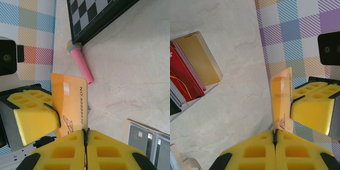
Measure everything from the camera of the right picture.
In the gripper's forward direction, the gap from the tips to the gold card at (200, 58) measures 15.9 centimetres.
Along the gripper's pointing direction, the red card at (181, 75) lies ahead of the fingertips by 12.9 centimetres.
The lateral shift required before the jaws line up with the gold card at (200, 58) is 12.4 centimetres left.
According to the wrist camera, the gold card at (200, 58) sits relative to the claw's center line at 1.2 centimetres up.
